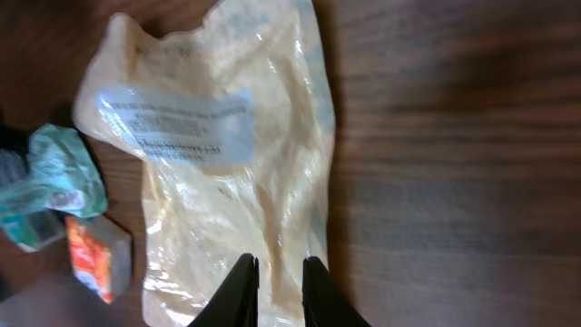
Question: Determine the length of the white barcode label at pixel column 192, row 130.
Answer: 0.059 m

Question: The white barcode label at pixel column 192, row 130 — how wide is it in reality?
Answer: 0.028 m

